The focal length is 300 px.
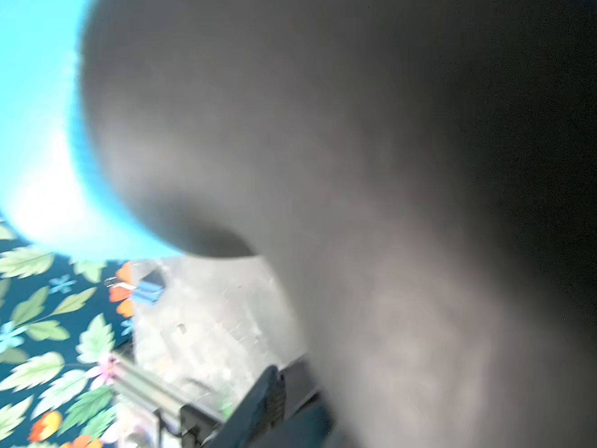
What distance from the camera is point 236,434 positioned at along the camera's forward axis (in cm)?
7.5

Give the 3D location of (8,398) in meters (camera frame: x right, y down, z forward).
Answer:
(-0.419, 0.241, 0.579)

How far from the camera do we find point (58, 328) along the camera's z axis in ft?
2.00

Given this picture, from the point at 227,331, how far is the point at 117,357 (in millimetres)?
326

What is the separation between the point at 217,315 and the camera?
455 mm

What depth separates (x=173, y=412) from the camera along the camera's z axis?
0.54 meters

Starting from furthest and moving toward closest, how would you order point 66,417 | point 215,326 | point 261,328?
point 66,417
point 215,326
point 261,328

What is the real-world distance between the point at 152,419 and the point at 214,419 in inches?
6.46

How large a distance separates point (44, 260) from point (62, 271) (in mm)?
29

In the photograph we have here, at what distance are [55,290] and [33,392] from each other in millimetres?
147

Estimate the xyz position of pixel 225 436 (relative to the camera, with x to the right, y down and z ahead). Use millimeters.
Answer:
(-15, 44, 75)

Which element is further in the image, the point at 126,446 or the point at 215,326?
the point at 126,446

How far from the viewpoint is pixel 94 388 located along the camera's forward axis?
658 millimetres

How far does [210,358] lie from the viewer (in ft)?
1.56

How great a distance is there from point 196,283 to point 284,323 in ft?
0.54

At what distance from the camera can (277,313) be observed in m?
0.38

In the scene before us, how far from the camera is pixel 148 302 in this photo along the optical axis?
0.55 metres

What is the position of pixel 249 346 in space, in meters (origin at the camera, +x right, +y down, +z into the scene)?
(-0.057, 0.147, 0.420)

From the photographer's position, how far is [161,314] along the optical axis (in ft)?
1.78

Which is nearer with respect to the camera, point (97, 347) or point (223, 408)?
point (223, 408)

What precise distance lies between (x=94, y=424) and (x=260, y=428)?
0.74 meters

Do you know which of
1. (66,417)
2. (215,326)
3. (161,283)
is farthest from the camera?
(66,417)
